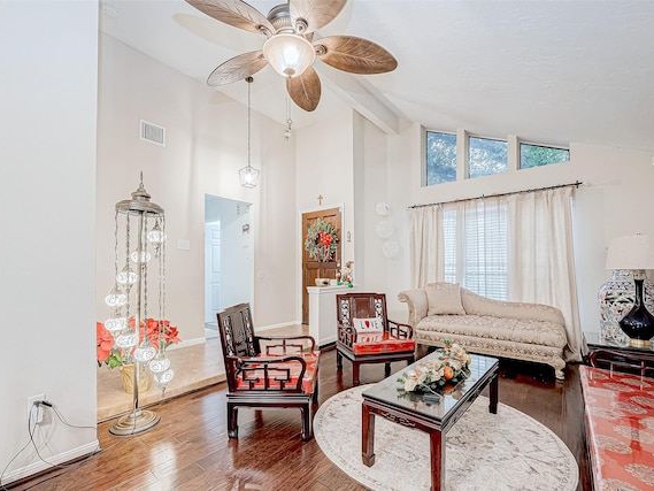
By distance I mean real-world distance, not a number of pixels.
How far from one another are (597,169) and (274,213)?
466 centimetres

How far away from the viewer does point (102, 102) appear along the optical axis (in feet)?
12.3

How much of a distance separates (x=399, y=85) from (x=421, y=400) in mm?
3497

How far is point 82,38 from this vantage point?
2.12 metres

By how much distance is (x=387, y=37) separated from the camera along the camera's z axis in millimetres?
2900

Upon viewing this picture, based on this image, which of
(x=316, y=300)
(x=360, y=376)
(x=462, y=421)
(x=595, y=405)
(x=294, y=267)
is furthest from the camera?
(x=294, y=267)

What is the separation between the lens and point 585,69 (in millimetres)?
2413

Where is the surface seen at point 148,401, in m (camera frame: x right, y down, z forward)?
(-1.56, 1.37, 2.84)

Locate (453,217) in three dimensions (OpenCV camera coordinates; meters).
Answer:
(2.02, -0.44, 5.34)

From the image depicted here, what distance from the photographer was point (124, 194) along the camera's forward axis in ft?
13.0

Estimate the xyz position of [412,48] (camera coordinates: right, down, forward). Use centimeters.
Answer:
(75, -174, 294)

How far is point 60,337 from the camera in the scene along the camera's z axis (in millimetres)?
2004

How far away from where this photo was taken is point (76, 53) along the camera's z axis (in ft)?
6.87

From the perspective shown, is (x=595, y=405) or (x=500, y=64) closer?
(x=595, y=405)

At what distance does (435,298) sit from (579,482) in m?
2.94

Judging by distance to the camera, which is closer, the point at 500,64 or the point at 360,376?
the point at 500,64

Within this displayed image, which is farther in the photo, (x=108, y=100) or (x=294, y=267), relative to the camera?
(x=294, y=267)

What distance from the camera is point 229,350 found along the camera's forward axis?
8.26 feet

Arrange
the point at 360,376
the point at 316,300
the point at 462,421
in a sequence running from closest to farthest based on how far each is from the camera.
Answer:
the point at 462,421 → the point at 360,376 → the point at 316,300

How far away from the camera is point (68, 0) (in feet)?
6.74

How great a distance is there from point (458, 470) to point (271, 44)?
2863 mm

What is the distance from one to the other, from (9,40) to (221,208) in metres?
4.32

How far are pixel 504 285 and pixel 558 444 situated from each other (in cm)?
283
